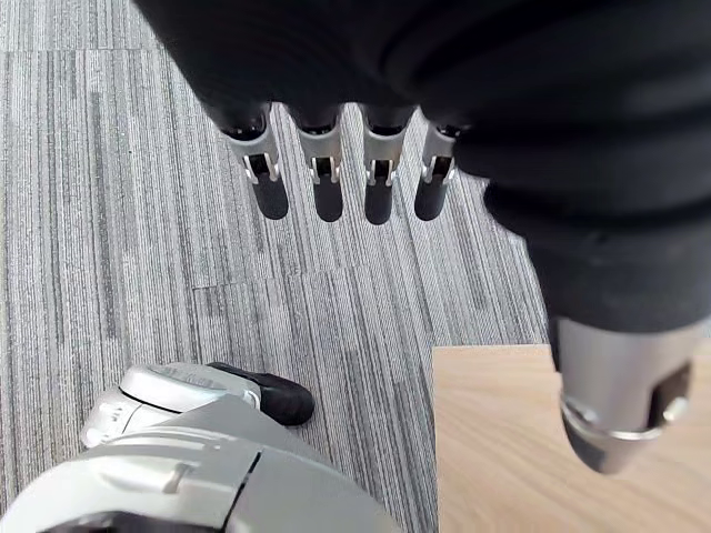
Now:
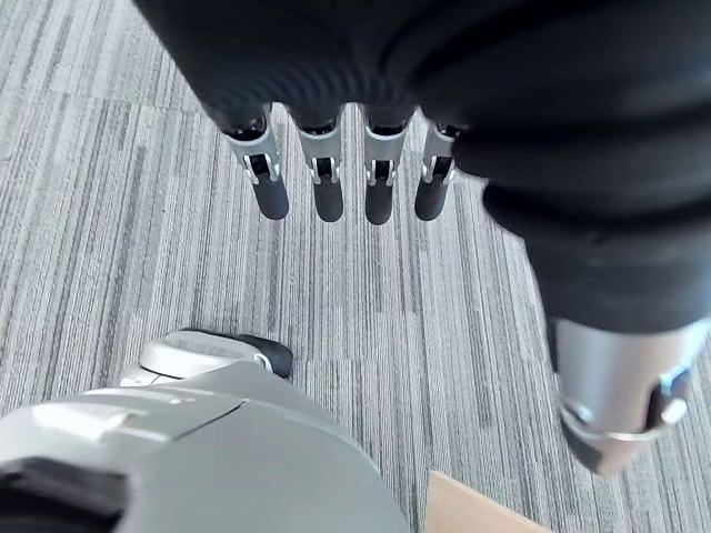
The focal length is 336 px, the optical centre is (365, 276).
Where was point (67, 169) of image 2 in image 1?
[26, 126]
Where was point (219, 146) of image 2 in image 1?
[171, 79]
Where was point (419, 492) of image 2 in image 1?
[428, 377]
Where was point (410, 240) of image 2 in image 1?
hidden
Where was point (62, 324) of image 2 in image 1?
[60, 273]
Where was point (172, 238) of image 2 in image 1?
[146, 178]
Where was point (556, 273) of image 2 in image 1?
on the gripper
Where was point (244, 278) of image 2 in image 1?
[226, 207]
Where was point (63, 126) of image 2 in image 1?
[14, 84]
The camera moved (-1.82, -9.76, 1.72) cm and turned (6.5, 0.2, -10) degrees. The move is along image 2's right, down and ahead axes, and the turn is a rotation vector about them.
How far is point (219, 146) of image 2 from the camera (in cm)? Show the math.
Same point in image 1: (171, 79)
Lens distortion: small
With the camera's turn undone = (171, 79) rotated by (-6.5, -0.2, 10) degrees = (213, 99)
Disparity in y = 99 − 146 = -47 px
Pixels from centre = 99 − 276 = -177 px
Depth = (focal length × move down − pixels from centre × move ahead) / disparity = (336 × (-9.76) − (-177) × 1.72) / (-47) = (-3279.36 − (-304.44)) / (-47) = -2974.92 / (-47) = 63.3 cm
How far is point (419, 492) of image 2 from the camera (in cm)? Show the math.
Same point in image 1: (428, 377)
Lens distortion: small
With the camera's turn undone = (428, 377) rotated by (-6.5, -0.2, 10) degrees = (407, 430)
Disparity in y = 430 − 492 = -62 px
Pixels from centre = 430 − 276 = 154 px
Depth = (focal length × move down − pixels from centre × move ahead) / disparity = (336 × (-9.76) − 154 × 1.72) / (-62) = (-3279.36 − 264.88) / (-62) = -3544.24 / (-62) = 57.2 cm
